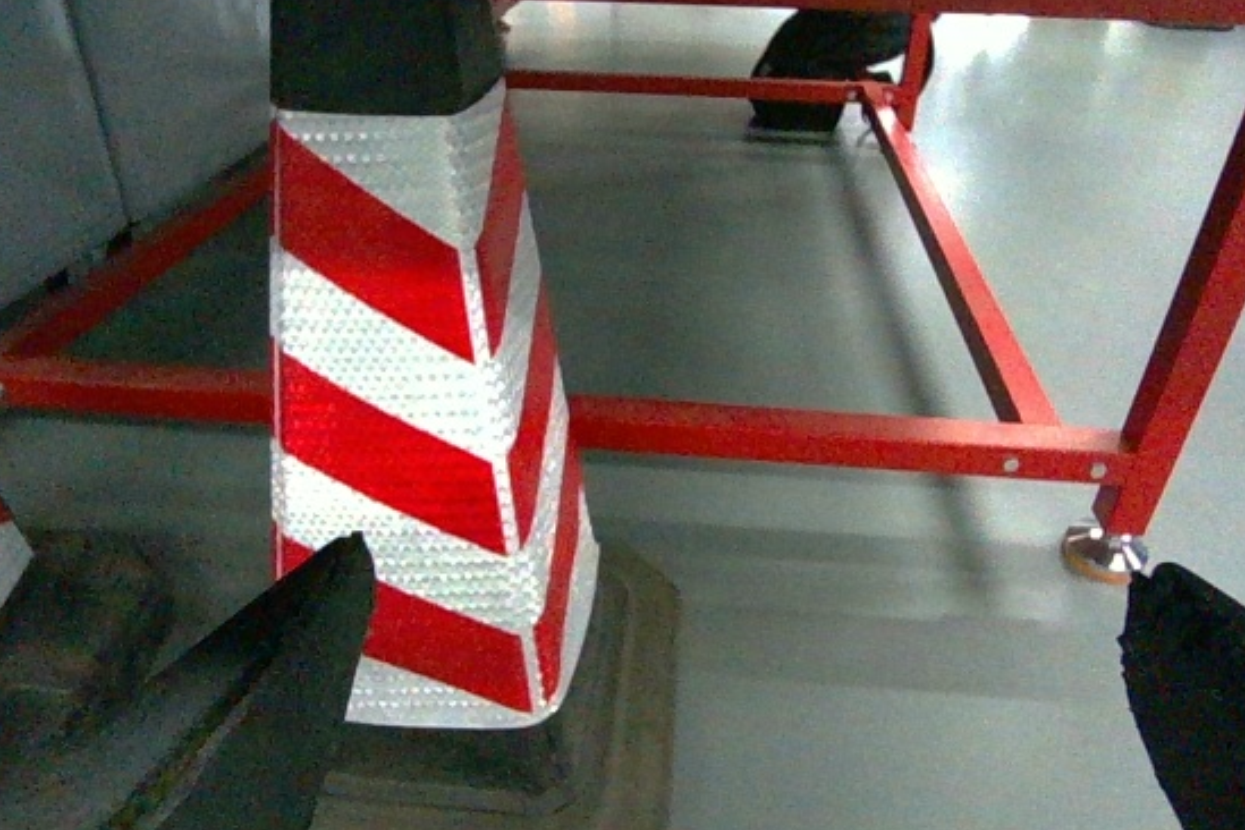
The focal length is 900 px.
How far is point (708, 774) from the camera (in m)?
0.70
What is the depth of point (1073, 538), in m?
0.92
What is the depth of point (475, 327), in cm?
50.2
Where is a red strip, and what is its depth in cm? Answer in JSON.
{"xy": [334, 223], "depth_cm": 48.0}
